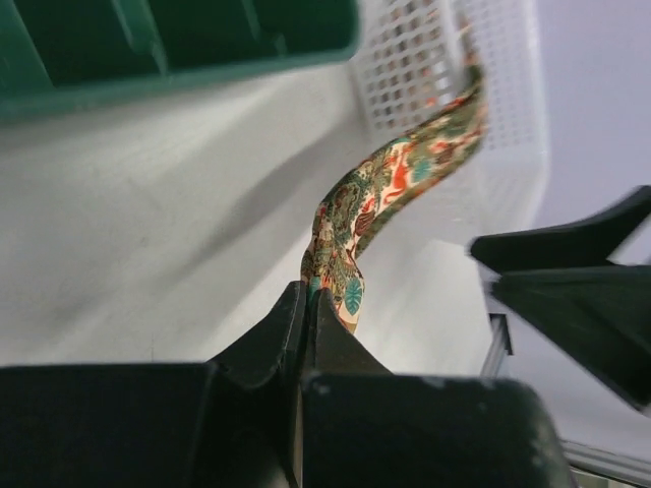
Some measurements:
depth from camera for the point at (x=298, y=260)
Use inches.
11.6 inches
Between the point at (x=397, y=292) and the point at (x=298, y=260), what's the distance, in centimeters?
15.3 centimeters
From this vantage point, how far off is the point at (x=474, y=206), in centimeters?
30.0 centimeters
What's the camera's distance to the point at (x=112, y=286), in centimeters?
19.0 centimeters
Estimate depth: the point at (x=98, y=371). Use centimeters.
3.4 centimeters
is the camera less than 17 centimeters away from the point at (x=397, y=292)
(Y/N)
N
